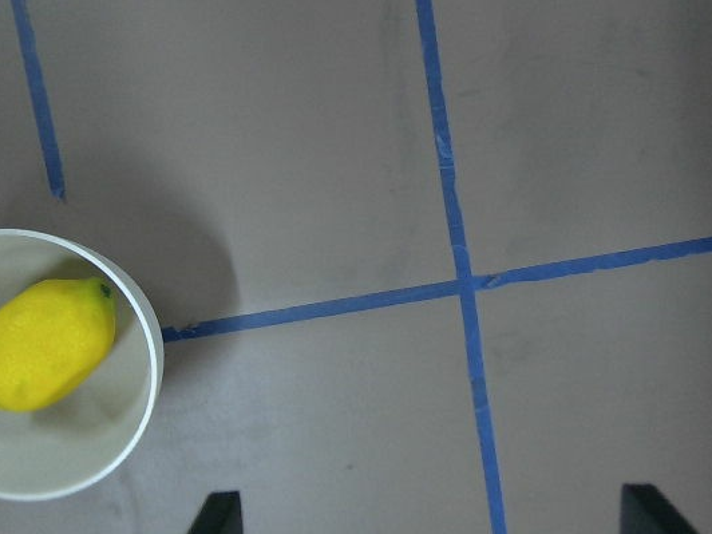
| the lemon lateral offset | 22.2 cm to the left. |
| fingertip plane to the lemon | 21.8 cm. |
